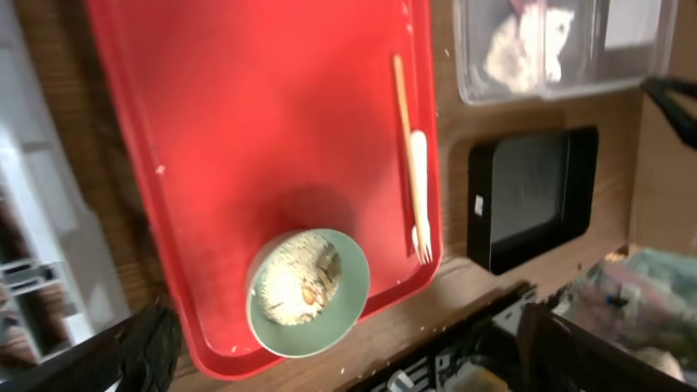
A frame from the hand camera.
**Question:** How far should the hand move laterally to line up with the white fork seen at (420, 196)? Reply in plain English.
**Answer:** Lining my fingers up with the white fork seen at (420, 196) takes a sideways move of 8.2 cm right.

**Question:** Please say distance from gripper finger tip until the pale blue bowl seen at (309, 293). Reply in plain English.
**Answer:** The distance separating the pale blue bowl seen at (309, 293) from the fingertips is 25.7 cm.

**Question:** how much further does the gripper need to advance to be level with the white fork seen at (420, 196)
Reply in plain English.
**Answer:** Measured along the approach axis, the fingertips are short of the white fork seen at (420, 196) by 29.9 cm.

